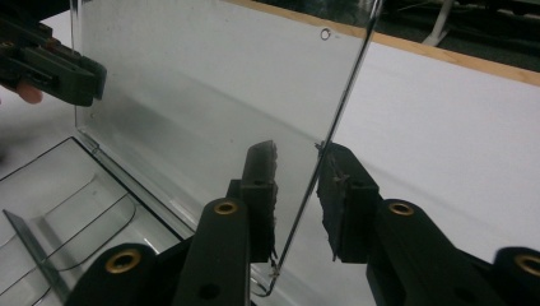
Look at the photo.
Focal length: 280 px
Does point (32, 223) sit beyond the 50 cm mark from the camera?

No

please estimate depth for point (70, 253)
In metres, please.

About 0.191 m

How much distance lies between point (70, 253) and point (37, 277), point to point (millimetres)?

About 21 mm

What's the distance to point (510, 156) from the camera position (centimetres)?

About 21.8 cm

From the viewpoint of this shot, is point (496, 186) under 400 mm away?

Yes

